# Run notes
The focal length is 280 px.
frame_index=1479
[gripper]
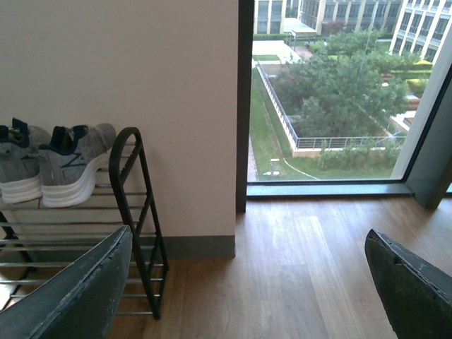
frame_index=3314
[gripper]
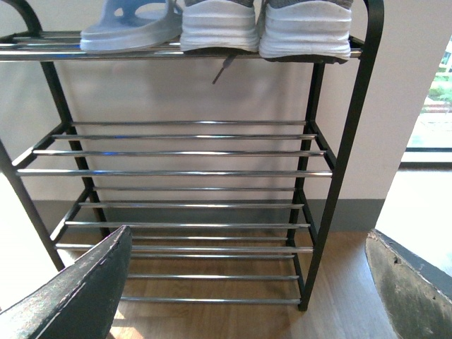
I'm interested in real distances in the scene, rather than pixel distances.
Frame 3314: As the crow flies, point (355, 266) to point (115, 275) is 0.793 metres.
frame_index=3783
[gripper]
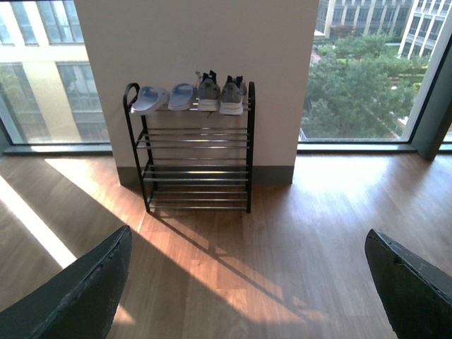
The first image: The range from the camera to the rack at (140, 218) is 0.674 metres.
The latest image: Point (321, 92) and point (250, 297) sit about 1.201 metres from each other.
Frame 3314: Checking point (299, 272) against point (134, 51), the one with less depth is point (134, 51).
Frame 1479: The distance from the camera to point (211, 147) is 0.690 metres.
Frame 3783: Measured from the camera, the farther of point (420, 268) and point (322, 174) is point (322, 174).
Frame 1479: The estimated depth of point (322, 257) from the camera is 1.026 metres.
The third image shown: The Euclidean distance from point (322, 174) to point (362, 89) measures 0.565 metres.
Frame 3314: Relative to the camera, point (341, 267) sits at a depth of 0.745 metres.
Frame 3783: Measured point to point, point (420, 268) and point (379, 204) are 1.366 metres apart.
